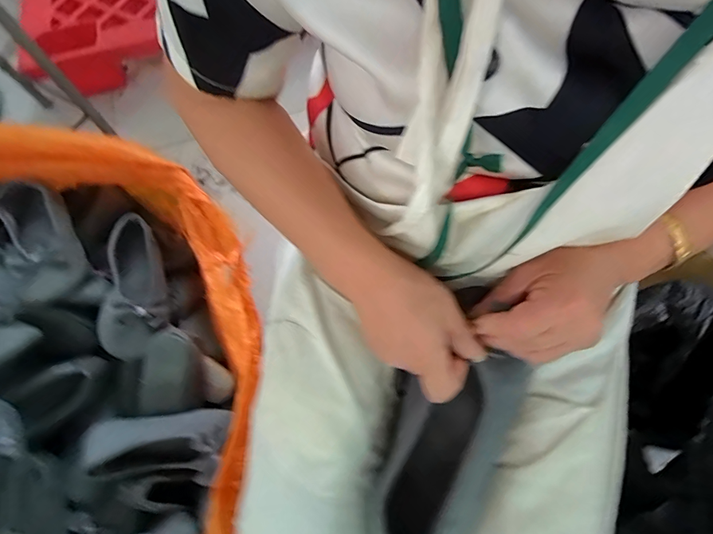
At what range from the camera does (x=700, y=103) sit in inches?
6.14

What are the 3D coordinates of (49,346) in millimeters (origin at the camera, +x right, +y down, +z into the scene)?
(-484, 125, 588)

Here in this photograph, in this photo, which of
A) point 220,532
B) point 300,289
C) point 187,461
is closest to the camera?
point 300,289

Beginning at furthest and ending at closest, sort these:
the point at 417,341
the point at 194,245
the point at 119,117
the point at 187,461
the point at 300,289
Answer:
1. the point at 119,117
2. the point at 194,245
3. the point at 187,461
4. the point at 300,289
5. the point at 417,341

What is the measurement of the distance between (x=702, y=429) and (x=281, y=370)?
1.744 ft

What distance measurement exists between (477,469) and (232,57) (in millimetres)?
354

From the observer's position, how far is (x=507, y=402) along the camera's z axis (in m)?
0.31

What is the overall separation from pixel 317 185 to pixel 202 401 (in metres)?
0.47

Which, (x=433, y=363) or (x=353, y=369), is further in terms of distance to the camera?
(x=353, y=369)

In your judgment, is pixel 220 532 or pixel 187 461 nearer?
pixel 220 532

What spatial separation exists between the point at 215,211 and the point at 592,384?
515mm

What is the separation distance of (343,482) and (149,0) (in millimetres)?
1324

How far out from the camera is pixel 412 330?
0.28 meters

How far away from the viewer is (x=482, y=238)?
262 mm

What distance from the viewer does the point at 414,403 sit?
329mm

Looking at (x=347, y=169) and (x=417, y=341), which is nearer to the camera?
(x=417, y=341)

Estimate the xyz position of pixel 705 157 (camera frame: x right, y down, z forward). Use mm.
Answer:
(166, -52, 177)

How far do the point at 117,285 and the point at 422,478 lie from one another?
0.56m

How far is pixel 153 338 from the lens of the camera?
55.4 cm

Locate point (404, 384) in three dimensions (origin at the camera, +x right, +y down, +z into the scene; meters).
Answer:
(0.048, 0.116, 0.368)

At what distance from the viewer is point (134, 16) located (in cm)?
104.0

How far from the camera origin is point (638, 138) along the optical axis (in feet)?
0.57

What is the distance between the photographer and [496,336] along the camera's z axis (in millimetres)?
290
